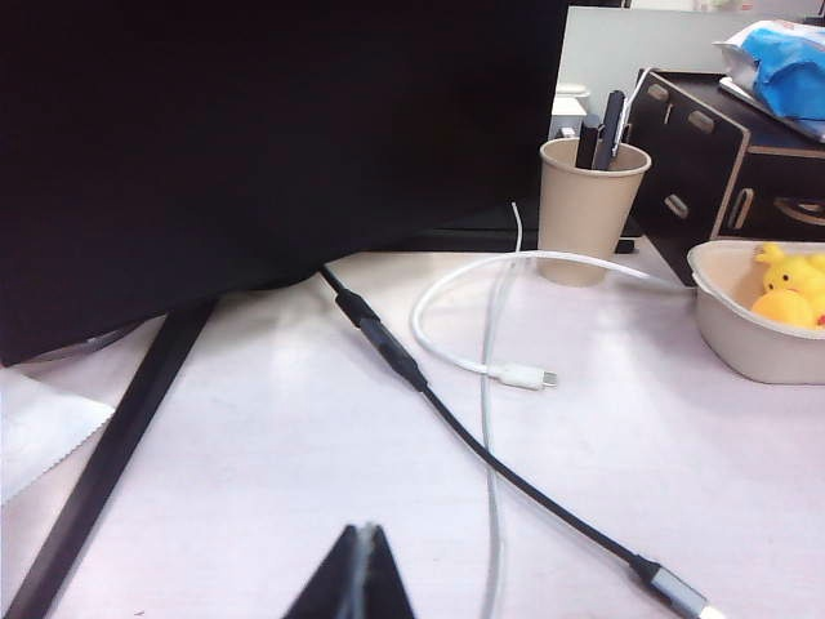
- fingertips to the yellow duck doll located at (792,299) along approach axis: 24.5 cm
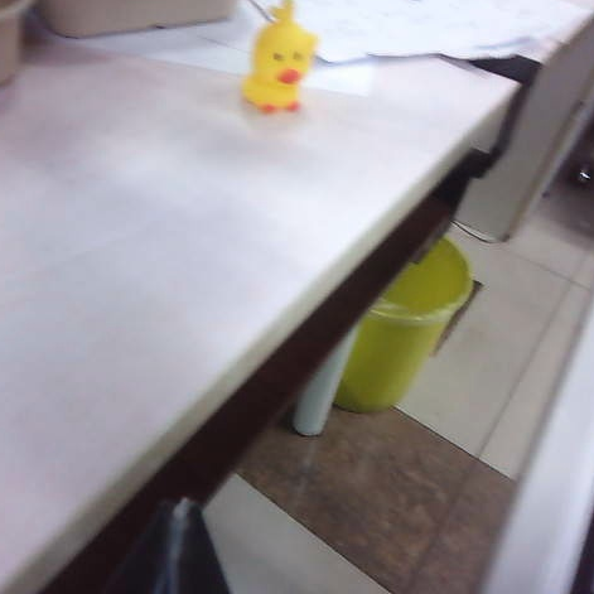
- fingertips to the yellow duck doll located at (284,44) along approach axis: 29.3 cm
